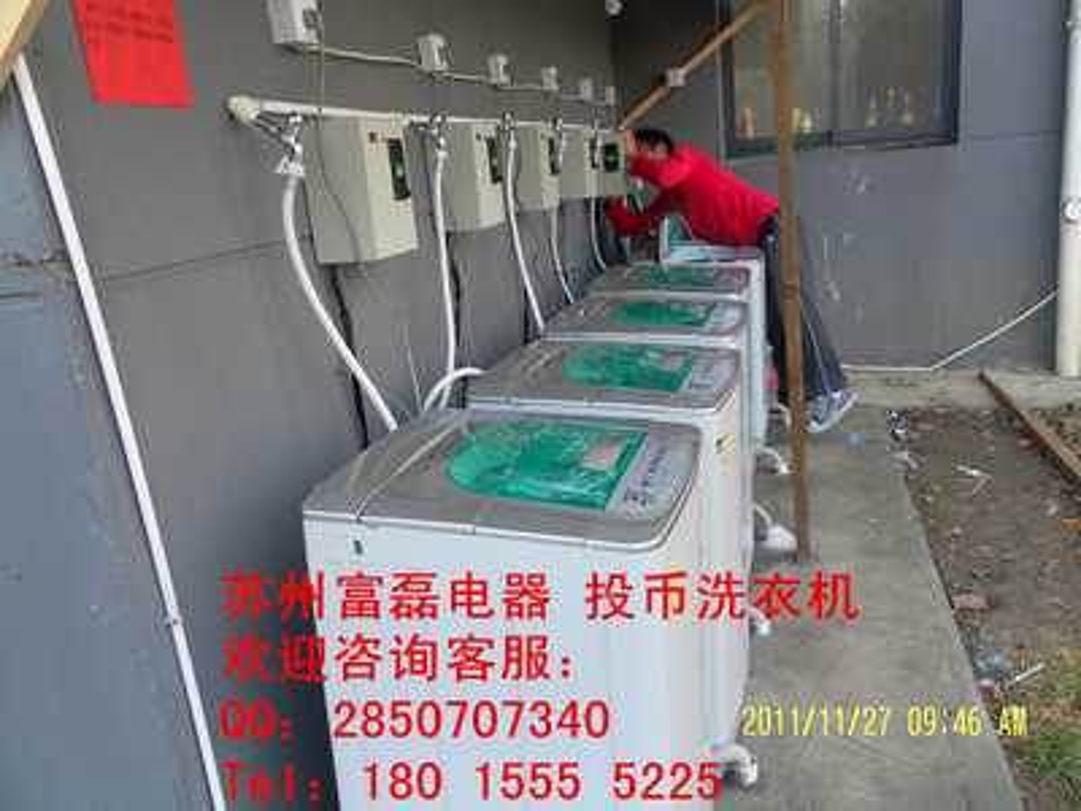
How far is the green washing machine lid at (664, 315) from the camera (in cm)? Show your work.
Endpoints: (615, 310), (709, 314)
Real size ≈ 29.3 cm
Size in the image = sqrt((709 - 615)^2 + (314 - 310)^2) = 94 px
Focal length ≈ 880 px
Distance = focal length * real size / size in the image = 880 * 29.3 / 94 = 274.3 cm
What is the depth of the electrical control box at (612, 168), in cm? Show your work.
Endpoints: (609, 130), (614, 198)
Real size ≈ 32.8 cm
Size in the image = sqrt((614 - 609)^2 + (198 - 130)^2) = 68 px
Distance = focal length * real size / size in the image = 880 * 32.8 / 68 = 424.5 cm
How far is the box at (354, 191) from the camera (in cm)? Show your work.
Endpoints: (362, 117), (362, 262)
Real size ≈ 32.9 cm
Size in the image = 262 - 117 = 145 px
Distance = focal length * real size / size in the image = 880 * 32.9 / 145 = 199.7 cm
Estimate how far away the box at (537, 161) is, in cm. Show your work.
Endpoints: (537, 121), (537, 212)
Real size ≈ 33.2 cm
Size in the image = 212 - 121 = 91 px
Distance = focal length * real size / size in the image = 880 * 33.2 / 91 = 321.1 cm
